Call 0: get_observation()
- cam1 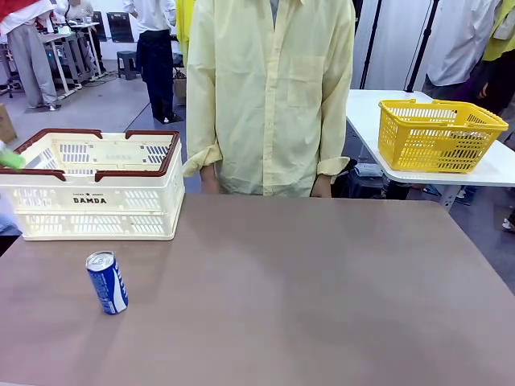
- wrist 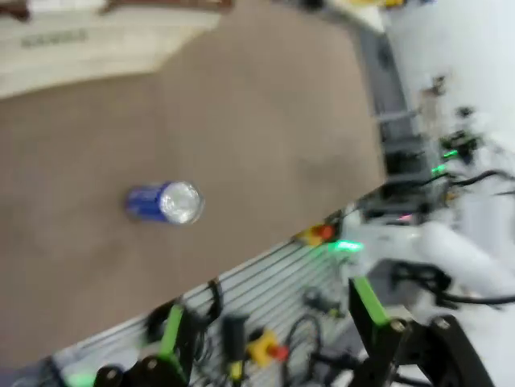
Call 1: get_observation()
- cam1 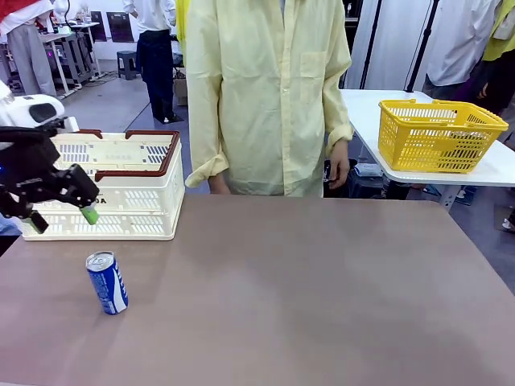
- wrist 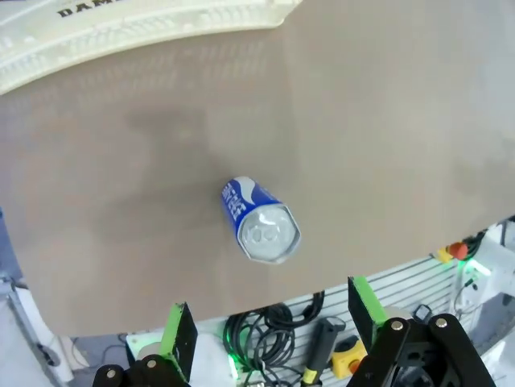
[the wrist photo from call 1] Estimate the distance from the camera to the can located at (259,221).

The can located at (259,221) lies at roughly 22.5 centimeters from the camera.

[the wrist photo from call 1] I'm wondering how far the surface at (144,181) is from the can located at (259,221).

A string stretched from the can located at (259,221) to the surface at (144,181) would measure 16.9 centimeters.

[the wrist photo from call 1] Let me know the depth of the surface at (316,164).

The camera is separated from the surface at (316,164) by 37.2 centimeters.

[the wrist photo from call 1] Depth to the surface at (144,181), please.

Relative to the camera, the surface at (144,181) sits at a depth of 32.3 centimeters.

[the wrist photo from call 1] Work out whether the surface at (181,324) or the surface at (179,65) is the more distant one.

Between the surface at (181,324) and the surface at (179,65), the more distant from the lens is the surface at (179,65).

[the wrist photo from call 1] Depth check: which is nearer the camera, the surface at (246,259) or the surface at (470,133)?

Out of the surface at (246,259) and the surface at (470,133), closest to the camera is the surface at (246,259).

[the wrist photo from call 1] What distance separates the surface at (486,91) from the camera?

Along the camera's viewing axis, the surface at (486,91) is 43.4 centimeters out.

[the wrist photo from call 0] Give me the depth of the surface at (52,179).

The depth at the surface at (52,179) is 32.2 centimeters.

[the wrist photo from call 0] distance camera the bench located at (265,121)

The camera's distance to the bench located at (265,121) comes out to 60.5 centimeters.

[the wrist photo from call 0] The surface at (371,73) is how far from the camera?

The estimated depth of the surface at (371,73) from the camera is 299.5 centimeters.

